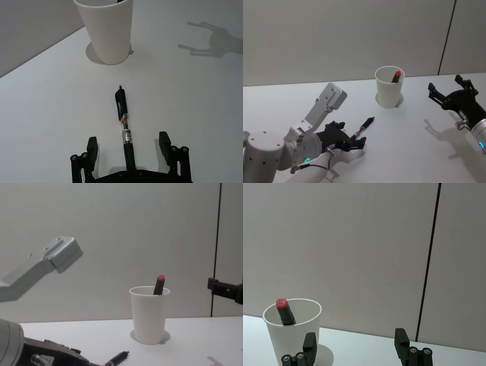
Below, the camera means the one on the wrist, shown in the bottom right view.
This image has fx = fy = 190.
Estimate the camera's range to the cup at <290, 335>. Reply in plain English.
The camera sees the cup at <290, 335> at a depth of 263 mm.
Is point <357, 187> in excess of 670 mm from the lens?
no
Estimate the distance between the camera and point <285, 282>. Reply in plain English.
Looking through the camera, point <285, 282> is about 444 mm away.
Please report the distance between the lens and point <374, 208>. Reply in plain English.
From the lens, point <374, 208> is about 351 mm away.
If I'm looking through this camera, how far away is point <478, 251>? Reply in plain English.
The picture puts point <478, 251> at a depth of 349 mm.
Depth of point <295, 219> from the viewer? Reply in plain English.
Point <295, 219> has a depth from the camera of 383 mm.
closest to cam between point <351, 214> and point <286, 297>? Reply in plain English.
Looking at point <351, 214> and point <286, 297>, what sits nearer the lens is point <351, 214>.
